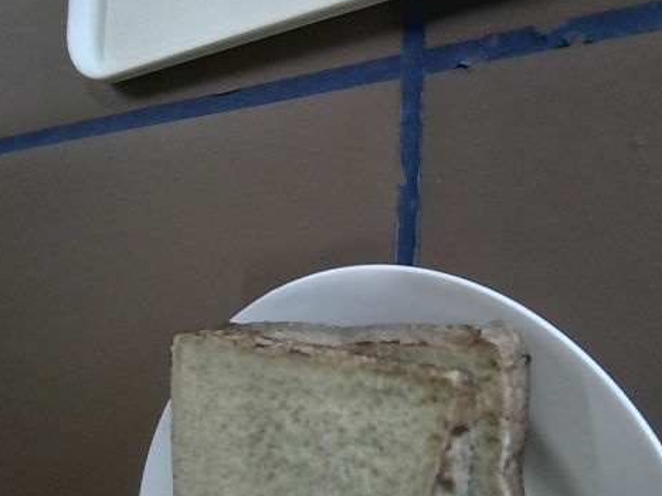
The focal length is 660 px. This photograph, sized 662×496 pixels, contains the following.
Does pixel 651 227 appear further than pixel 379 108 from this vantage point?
No

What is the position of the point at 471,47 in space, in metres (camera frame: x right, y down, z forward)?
(0.052, -0.075, 0.245)

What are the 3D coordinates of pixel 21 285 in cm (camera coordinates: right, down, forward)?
(-17.6, 2.2, 38.1)

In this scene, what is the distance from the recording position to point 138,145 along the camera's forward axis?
1.117 feet

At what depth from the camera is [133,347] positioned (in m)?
0.323

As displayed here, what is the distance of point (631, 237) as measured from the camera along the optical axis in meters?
0.205

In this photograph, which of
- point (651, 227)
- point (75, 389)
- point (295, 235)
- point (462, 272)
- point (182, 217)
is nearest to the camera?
point (651, 227)

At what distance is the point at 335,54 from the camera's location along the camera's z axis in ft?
0.916

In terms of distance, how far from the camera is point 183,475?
0.188 meters

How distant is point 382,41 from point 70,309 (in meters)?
0.216

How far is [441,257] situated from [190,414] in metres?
0.106

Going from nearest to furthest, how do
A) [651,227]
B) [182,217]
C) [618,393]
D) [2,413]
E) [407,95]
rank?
[618,393]
[651,227]
[407,95]
[182,217]
[2,413]

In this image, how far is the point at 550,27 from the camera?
0.229 m

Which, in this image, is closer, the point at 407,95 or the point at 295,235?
the point at 407,95

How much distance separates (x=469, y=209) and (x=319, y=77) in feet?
0.303

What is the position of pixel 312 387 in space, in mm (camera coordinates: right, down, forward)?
(-5, 36, 166)

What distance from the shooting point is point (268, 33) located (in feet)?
0.948

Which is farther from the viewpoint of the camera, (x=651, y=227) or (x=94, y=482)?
(x=94, y=482)

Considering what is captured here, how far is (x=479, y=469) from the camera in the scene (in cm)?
16.8

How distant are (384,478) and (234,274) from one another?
154mm

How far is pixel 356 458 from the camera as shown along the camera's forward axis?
16.0cm

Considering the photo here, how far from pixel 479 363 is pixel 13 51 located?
0.371 meters

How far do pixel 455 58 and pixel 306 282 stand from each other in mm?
102
